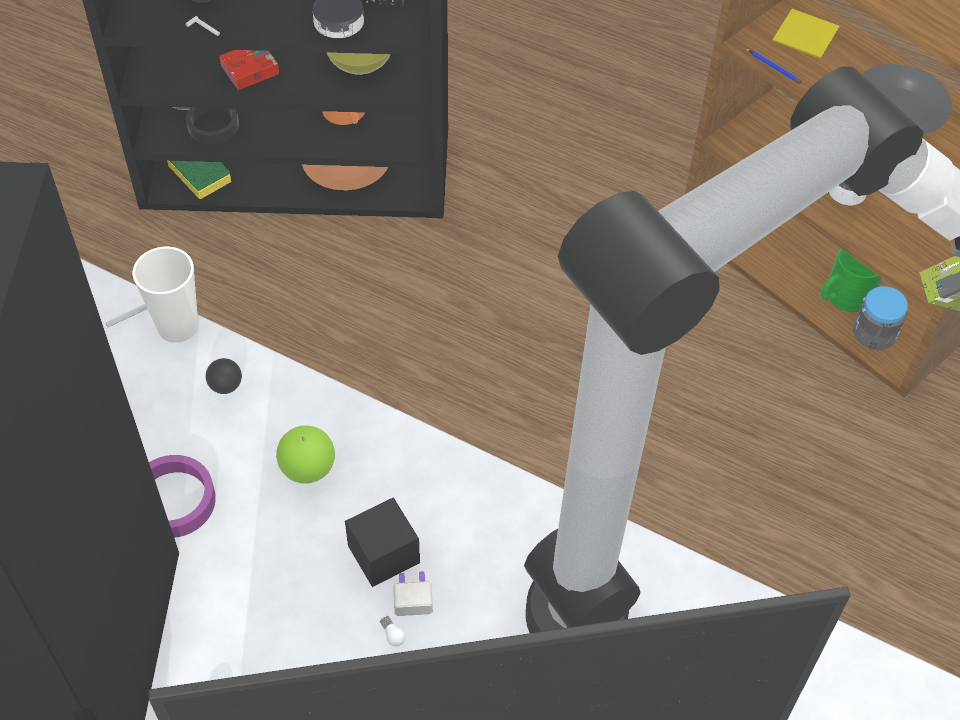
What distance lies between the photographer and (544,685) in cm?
119.7

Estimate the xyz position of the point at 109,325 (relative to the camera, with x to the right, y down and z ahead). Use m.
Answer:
(-0.457, -0.043, 1.805)

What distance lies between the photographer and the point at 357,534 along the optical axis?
5.191ft

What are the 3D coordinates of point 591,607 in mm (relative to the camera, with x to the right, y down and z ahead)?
(111, 247, 1462)

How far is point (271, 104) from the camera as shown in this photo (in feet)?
8.45

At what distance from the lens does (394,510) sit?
1.60 metres

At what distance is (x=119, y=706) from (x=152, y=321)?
1.822 feet

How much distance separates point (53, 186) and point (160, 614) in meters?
0.60

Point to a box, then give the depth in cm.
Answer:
(382, 542), 157.7 cm

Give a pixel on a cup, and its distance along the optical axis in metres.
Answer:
(173, 304), 1.722 metres

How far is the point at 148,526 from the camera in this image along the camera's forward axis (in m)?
1.49

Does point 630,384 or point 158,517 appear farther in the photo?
point 158,517

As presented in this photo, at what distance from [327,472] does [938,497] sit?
125.7 centimetres

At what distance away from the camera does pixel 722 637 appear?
117.6 cm

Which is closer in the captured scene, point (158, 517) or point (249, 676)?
point (249, 676)

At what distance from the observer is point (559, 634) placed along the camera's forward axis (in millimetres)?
1126

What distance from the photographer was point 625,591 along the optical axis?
1479 millimetres

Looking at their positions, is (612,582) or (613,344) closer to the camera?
(613,344)

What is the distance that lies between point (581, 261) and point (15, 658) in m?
0.58
